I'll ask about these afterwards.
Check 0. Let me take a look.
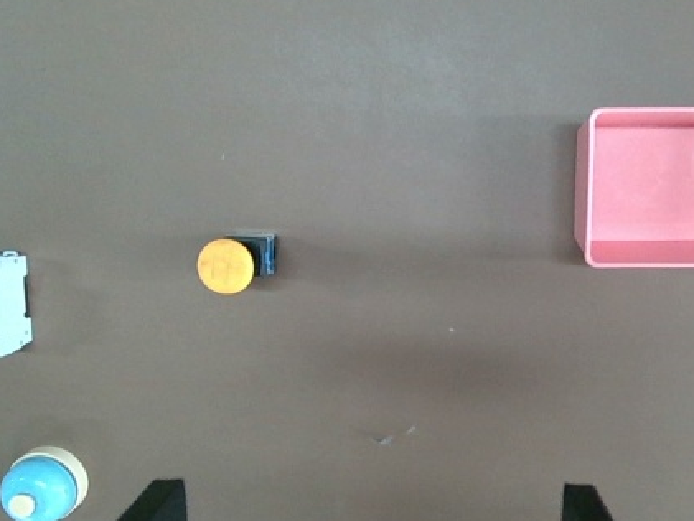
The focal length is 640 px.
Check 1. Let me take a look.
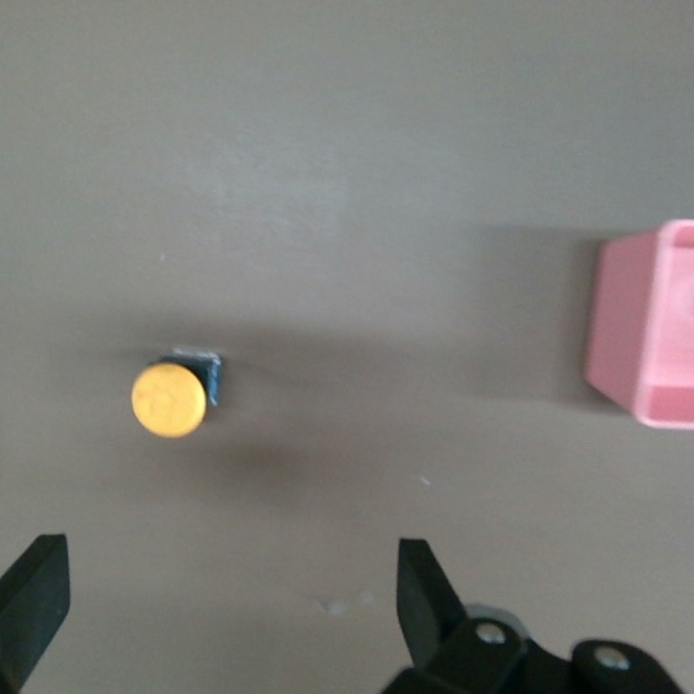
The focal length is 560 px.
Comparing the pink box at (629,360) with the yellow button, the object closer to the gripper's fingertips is the yellow button.
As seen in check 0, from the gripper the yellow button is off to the left.
